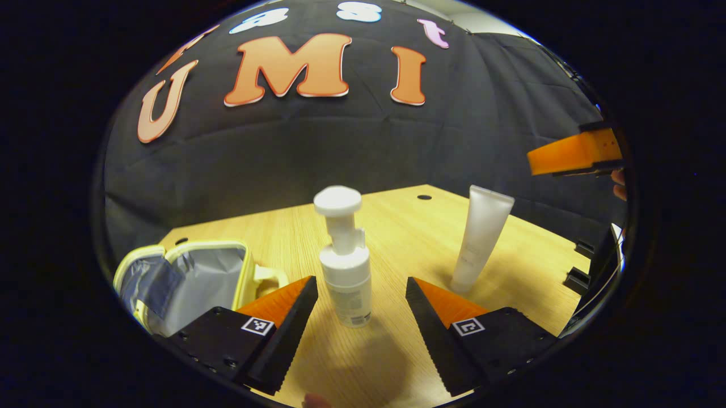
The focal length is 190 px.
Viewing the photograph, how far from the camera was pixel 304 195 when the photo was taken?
0.603m

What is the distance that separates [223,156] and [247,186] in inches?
5.68

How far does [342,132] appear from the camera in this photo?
21.59 inches

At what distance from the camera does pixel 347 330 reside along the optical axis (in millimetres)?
182

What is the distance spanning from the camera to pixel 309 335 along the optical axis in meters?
0.173

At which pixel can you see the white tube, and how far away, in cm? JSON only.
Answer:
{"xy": [480, 238], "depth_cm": 18.4}

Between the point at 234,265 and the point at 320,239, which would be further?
the point at 320,239

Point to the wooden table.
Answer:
[397,226]

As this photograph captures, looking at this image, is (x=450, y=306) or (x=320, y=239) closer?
(x=450, y=306)

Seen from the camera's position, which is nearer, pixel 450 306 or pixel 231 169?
pixel 450 306

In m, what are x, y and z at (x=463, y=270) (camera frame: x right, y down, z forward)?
(0.141, 0.101, 0.213)

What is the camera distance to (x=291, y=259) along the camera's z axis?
1.115ft

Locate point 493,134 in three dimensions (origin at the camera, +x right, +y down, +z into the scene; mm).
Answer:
(551, -352, 557)

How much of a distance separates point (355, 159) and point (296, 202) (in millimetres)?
268

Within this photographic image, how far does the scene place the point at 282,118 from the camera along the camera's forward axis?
17.65 inches

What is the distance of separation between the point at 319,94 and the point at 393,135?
1.037 ft

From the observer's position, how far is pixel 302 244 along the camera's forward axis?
1.289 ft

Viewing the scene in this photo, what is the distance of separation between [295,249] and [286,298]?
29.2 cm

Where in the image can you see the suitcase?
[188, 277]

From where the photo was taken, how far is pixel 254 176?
510mm

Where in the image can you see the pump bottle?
(347,266)
